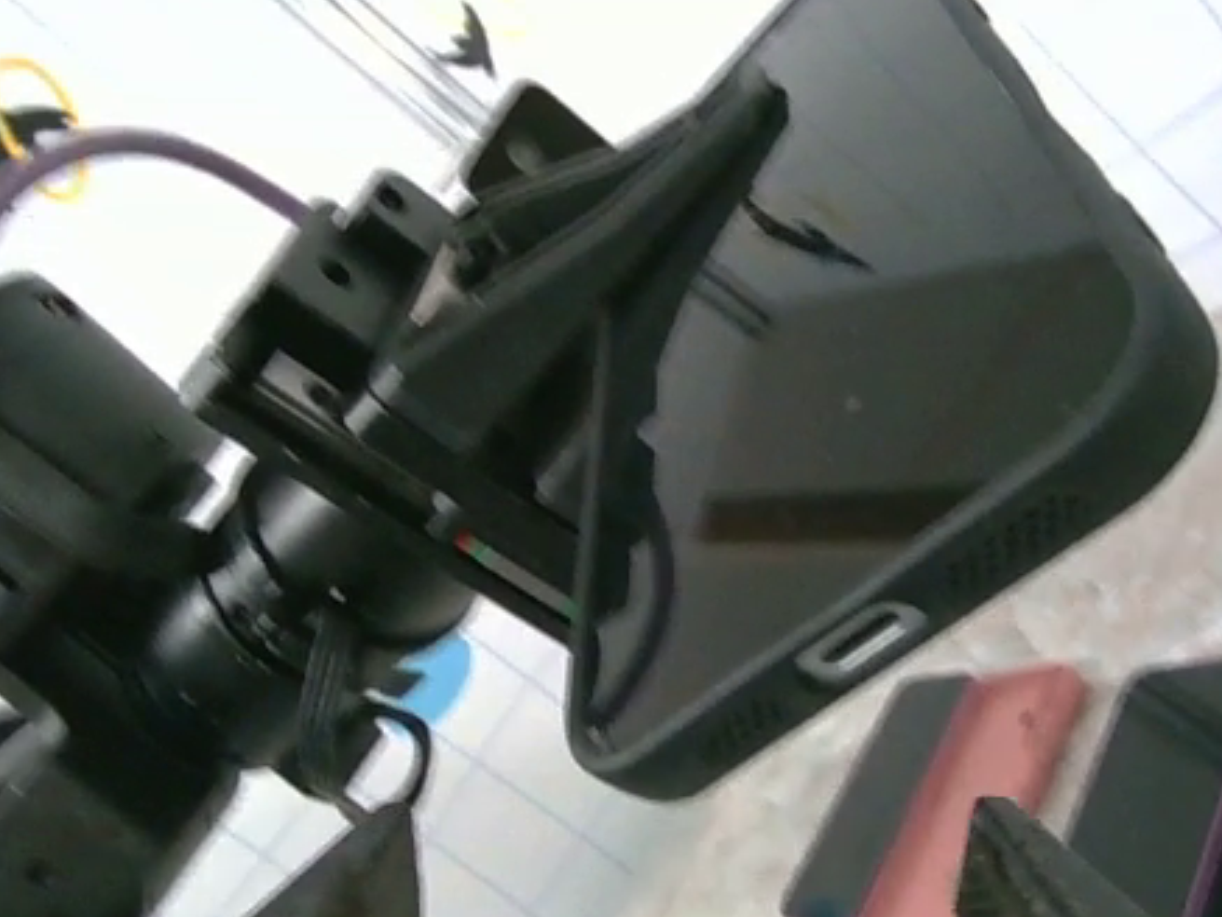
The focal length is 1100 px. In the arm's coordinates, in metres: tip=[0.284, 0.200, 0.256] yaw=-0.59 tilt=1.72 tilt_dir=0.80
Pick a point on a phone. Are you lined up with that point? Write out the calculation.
Phone: at (899, 280)
Spot straight below the gripper: below the image
Error right in the image ~ 0.050 m
Error up in the image ~ 0.031 m
Image right, in the arm's axes = (cos(yaw), sin(yaw)) = (cos(-0.59), sin(-0.59)) = (0.831, -0.556)
Image up, in the arm's axes = (-sin(yaw), cos(yaw)) = (0.556, 0.831)
Move = error right * image right + error up * image up = 0.050 * (0.831, -0.556) + 0.031 * (0.556, 0.831) = (0.059, -0.002) m
Target = tip + move = (0.284, 0.200) + (0.059, -0.002) = (0.343, 0.198) m
Distance to move = sqrt(0.059**2 + (-0.002)**2) = 0.059 m
Lined up (within 0.02 m)? 0.059 >= 0.02, so no
